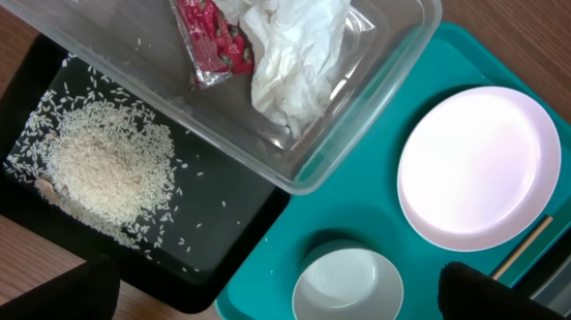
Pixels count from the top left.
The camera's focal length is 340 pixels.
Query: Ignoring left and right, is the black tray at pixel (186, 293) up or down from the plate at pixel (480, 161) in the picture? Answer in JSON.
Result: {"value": "down"}
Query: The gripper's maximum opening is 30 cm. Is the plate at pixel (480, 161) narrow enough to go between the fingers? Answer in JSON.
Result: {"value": true}
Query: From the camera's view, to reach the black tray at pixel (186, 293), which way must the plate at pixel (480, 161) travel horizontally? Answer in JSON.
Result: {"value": "left"}
